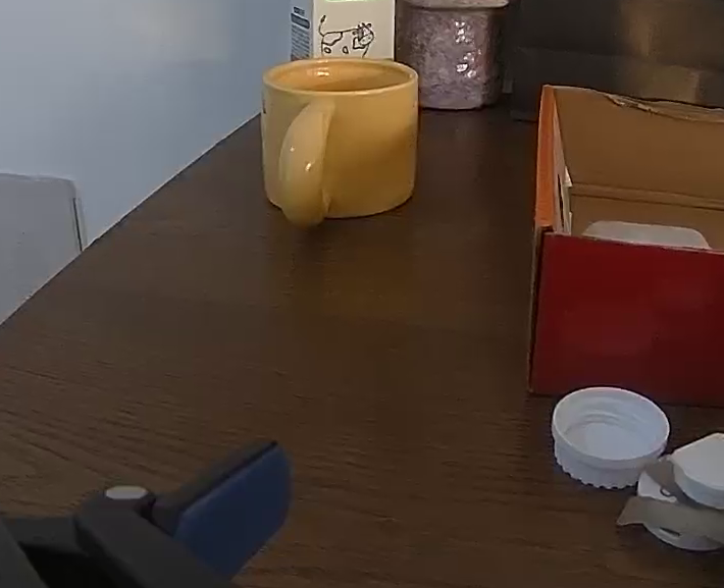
Estimate how far from the lens the spot at [258, 296] is. In centimeters, please. Just the number. -> 37
If you measured straight from the white ribbed cap near [609, 433] to the smaller flip cap near [709, 477] with a ruler, what would you get (centimeters)? Just the number. -> 4
What depth does the camera see the smaller flip cap near [709, 477] at (centimeters)? Just the number. -> 22
When you look at this picture and think about how far things are from the camera, which would you say is nearer, the white ribbed cap near [609, 433] or the yellow mug near [339, 148]? -> white ribbed cap
Distance from camera: which is greater, the spot at [160, 512] or the spot at [476, 34]? -> spot at [476, 34]
Estimate the distance that separates the spot at [409, 32] and the yellow mug near [339, 148]. In centimeters, please. Just the number. -> 27
How far is it from the spot at [416, 358] over to the spot at [476, 34] (centimeters)? Just the number. -> 40
